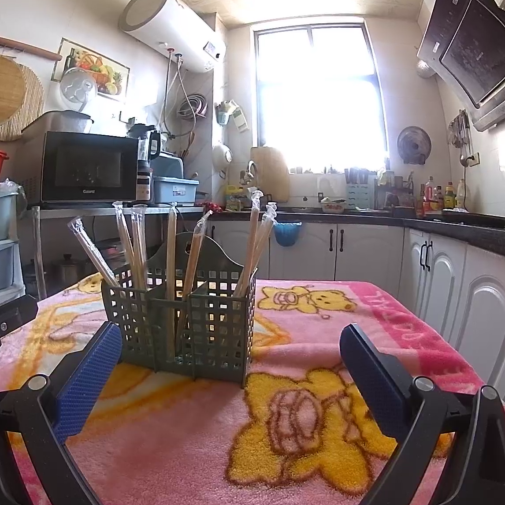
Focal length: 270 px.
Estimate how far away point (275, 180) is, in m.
2.119
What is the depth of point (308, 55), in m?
1.987
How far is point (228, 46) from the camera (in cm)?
213.4
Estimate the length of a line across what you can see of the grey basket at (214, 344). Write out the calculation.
True span ≈ 17.5 cm
Opposite edges: (167, 371), (190, 233)
Apparent span = √((190 − 167)² + (371 − 233)²) = 140 px
